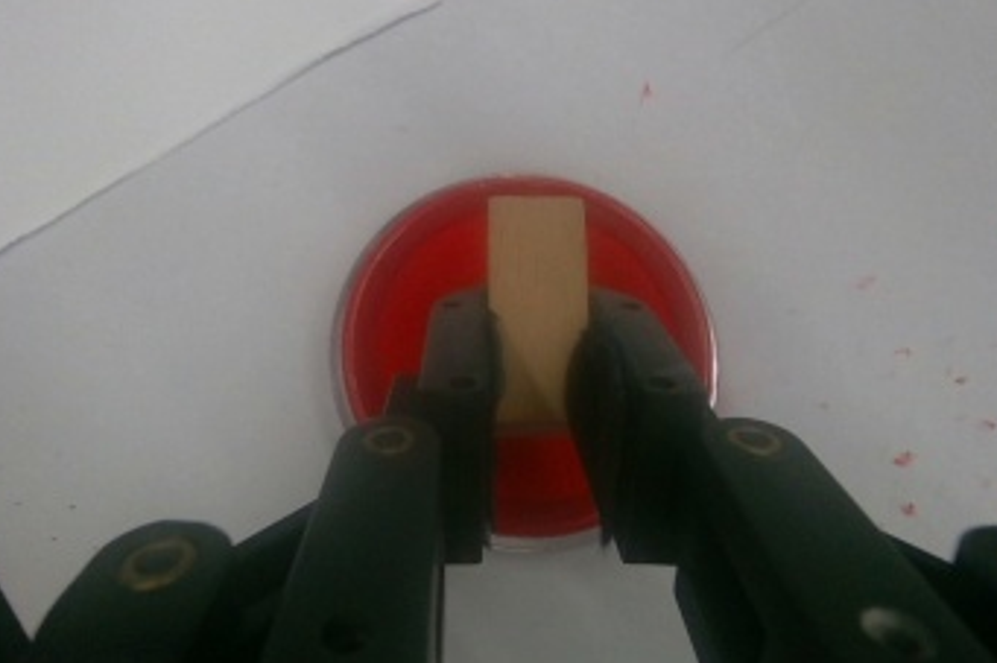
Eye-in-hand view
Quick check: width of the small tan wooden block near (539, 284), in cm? Somewhere near 1.4 cm.
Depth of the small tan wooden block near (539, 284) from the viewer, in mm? 96 mm or so.
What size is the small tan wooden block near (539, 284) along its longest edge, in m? Approximately 0.035 m.
